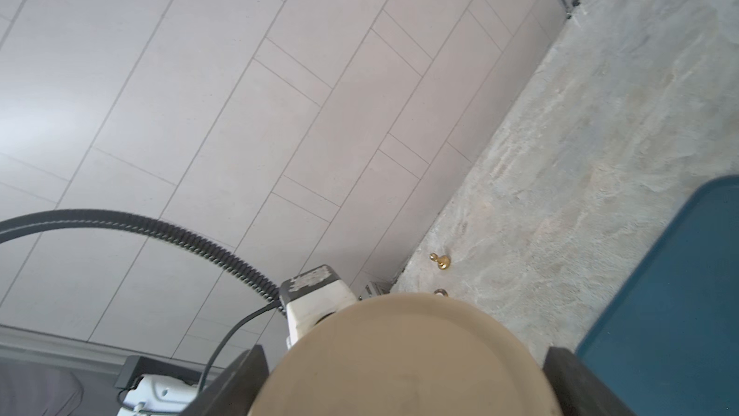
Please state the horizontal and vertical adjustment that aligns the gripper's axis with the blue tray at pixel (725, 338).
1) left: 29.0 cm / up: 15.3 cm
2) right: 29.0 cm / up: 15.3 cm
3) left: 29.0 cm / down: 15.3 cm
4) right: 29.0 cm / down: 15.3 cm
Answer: 4) right: 29.0 cm / down: 15.3 cm
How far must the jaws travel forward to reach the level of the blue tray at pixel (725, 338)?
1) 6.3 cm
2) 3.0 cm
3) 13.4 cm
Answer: 3) 13.4 cm
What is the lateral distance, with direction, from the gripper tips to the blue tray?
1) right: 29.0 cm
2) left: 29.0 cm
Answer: 1) right: 29.0 cm
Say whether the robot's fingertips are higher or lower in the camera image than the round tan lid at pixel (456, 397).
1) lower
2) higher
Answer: 2) higher
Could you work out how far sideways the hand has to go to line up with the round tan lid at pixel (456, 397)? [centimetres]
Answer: Right: 1.2 cm
